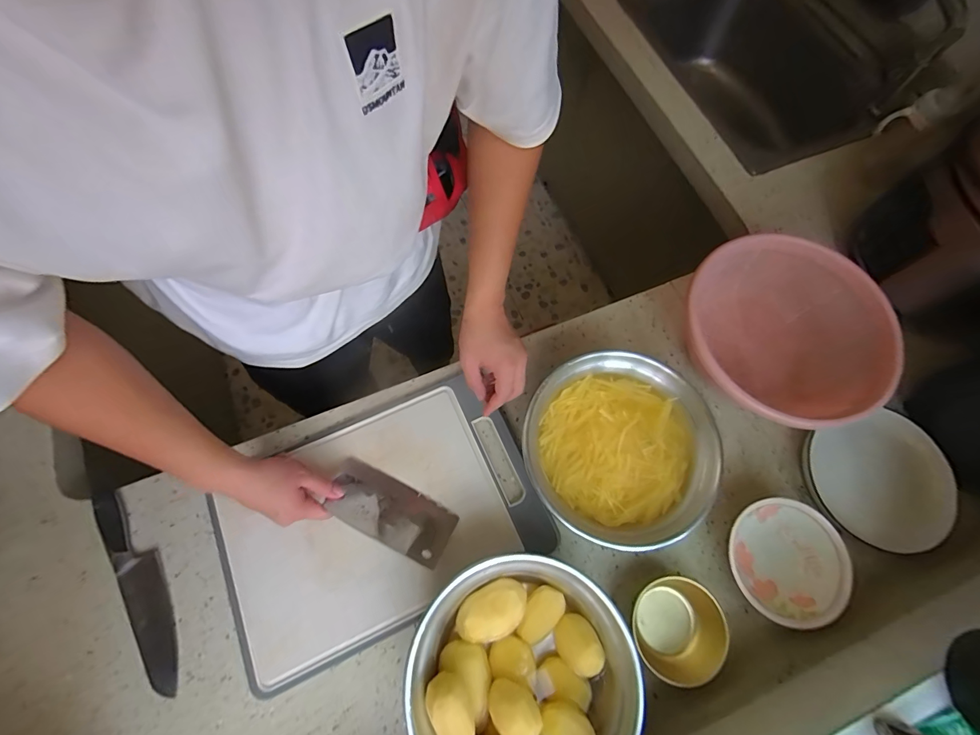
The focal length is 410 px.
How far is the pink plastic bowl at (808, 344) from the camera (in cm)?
62.6
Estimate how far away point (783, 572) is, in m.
0.524
